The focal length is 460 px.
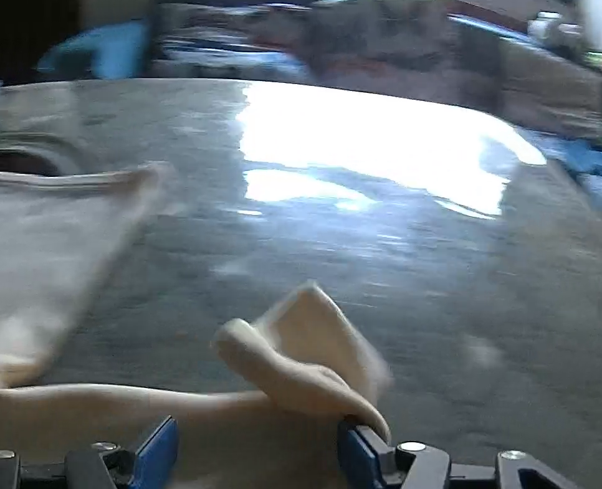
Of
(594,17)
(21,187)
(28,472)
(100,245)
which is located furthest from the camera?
(594,17)

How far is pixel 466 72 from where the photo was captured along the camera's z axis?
1960mm

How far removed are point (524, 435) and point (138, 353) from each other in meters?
0.18

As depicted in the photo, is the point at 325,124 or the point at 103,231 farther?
the point at 325,124

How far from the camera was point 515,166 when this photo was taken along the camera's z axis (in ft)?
1.49

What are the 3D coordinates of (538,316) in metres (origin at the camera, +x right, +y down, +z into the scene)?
(0.147, 0.039, 0.257)

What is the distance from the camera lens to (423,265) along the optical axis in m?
0.28

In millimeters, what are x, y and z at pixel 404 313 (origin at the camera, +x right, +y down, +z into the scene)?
(56, 36, 243)

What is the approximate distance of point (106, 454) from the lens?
0.09 metres

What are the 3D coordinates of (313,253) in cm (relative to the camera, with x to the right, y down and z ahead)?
(0.8, 0.5, 27.7)

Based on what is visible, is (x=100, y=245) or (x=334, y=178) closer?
(x=100, y=245)

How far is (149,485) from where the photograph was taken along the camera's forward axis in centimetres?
8.9

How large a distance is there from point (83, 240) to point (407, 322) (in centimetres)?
19.2

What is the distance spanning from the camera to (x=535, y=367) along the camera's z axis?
22.2cm

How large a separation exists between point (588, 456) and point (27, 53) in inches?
108.12

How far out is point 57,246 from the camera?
0.25m

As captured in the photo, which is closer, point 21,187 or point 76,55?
point 21,187

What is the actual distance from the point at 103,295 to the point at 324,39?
1839 millimetres

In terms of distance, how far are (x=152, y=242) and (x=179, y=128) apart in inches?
7.57

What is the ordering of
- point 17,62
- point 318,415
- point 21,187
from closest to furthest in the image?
point 318,415
point 21,187
point 17,62

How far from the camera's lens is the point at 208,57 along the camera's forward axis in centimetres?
163.6

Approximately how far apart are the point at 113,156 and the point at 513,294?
322 millimetres

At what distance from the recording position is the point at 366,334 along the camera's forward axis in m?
0.23
